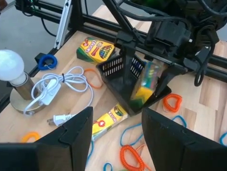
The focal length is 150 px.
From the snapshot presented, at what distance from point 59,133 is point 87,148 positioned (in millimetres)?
28

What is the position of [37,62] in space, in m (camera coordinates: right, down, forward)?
(-0.229, -0.068, 0.452)

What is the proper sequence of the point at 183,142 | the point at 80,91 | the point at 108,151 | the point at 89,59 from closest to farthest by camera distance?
the point at 183,142, the point at 108,151, the point at 80,91, the point at 89,59

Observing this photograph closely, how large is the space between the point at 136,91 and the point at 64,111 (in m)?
0.18

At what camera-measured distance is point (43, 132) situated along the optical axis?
13.17 inches

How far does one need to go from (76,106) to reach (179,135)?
0.33 meters

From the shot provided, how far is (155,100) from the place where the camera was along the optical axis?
342 mm

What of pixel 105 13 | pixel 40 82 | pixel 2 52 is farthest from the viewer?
pixel 105 13

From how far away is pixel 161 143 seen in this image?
7.8 cm

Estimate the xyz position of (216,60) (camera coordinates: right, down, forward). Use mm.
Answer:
(300, -71, 459)

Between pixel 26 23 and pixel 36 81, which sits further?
pixel 26 23

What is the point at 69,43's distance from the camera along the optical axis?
493 millimetres

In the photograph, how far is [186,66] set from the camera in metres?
0.32

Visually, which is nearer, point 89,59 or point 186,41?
point 186,41

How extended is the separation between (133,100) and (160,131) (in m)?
0.27

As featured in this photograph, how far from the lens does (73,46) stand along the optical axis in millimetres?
487

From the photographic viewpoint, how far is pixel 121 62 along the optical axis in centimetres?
42.4

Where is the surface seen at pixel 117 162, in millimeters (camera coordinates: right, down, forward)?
(7, 156, 311)

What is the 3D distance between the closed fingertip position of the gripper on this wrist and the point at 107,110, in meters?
0.27

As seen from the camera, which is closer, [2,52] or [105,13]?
[2,52]

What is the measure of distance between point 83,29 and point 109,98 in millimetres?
274

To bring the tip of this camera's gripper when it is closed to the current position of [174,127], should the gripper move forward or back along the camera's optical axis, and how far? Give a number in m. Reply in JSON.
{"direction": "back", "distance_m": 0.035}

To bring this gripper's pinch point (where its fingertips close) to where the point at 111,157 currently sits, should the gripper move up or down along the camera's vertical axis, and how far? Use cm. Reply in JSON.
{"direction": "down", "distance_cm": 13.0}

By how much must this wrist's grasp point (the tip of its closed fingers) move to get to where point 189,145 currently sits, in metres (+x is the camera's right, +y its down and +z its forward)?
(0.024, 0.004, -0.050)

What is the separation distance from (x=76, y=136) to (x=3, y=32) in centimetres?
219.0

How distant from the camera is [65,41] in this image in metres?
0.50

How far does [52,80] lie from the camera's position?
0.35 meters
